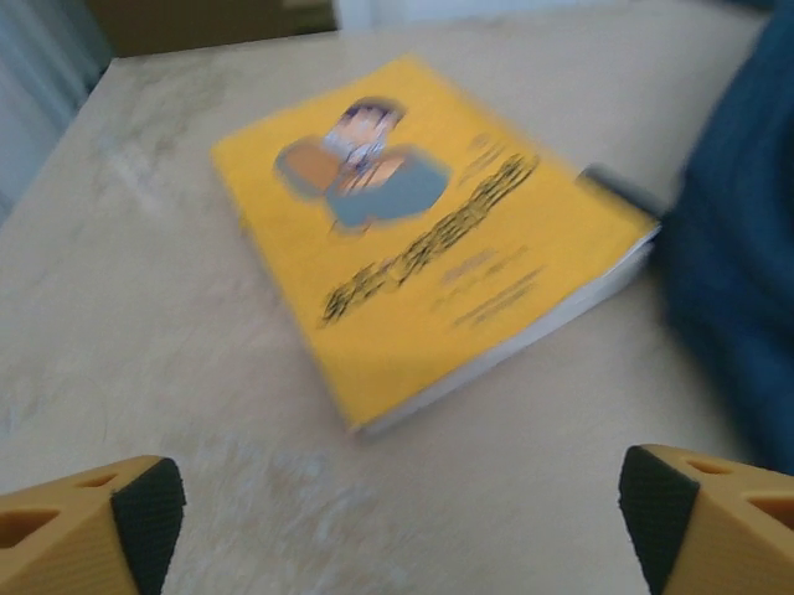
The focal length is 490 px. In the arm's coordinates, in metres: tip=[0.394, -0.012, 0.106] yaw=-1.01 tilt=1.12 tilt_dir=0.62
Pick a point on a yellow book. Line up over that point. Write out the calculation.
Yellow book: at (423, 234)
Going straight down, the gripper lands at: (425, 556)
Error right in the image ≈ 0.005 m
Error up in the image ≈ 0.130 m
Image right, in the arm's axes = (cos(yaw), sin(yaw)) = (cos(-1.01), sin(-1.01)) = (0.532, -0.847)
Image up, in the arm's axes = (-sin(yaw), cos(yaw)) = (0.847, 0.532)
Move = error right × image right + error up × image up = 0.005 × (0.532, -0.847) + 0.130 × (0.847, 0.532) = (0.113, 0.065) m
Goal = tip + move = (0.394, -0.012) + (0.113, 0.065) = (0.507, 0.053) m
Distance to move = √(0.113² + 0.065²) = 0.130 m
Lined up to begin with (within 0.02 m)? 0.130 ≥ 0.02, so no
